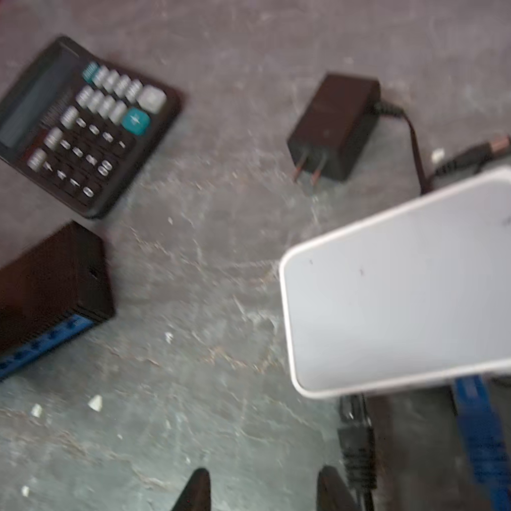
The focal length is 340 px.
Q1. Suppose someone at the camera is told the black calculator is rightward of the black adapter. Were they told the truth?
A1. no

Q2. Looking at a see-through print of this image from the printed side, is the black adapter to the left or right of the black calculator?
A2. right

